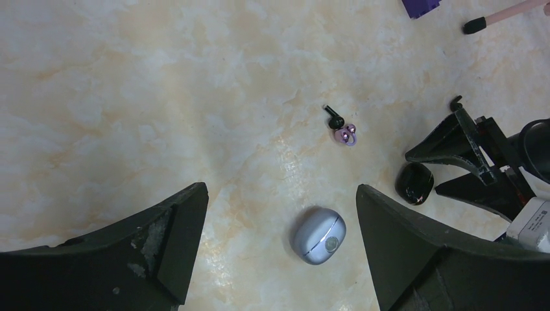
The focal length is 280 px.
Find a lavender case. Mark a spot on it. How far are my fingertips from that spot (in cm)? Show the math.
Where the fingertips would meet: at (279, 192), depth ≈ 14.9 cm
Lavender case: at (318, 234), depth ≈ 29.5 cm
Ahead = object depth - fingertip depth = 29.5 - 14.9 = 14.6 cm
Right of the fingertips ≈ 4.1 cm
Down from the fingertips ≈ 6.4 cm
Distance = sqrt(ahead^2 + right^2 + down^2) = sqrt(14.6^2 + 4.1^2 + 6.4^2) = 16.5 cm
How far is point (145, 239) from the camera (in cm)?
8.4
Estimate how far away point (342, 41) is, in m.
0.350
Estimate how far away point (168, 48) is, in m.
0.275
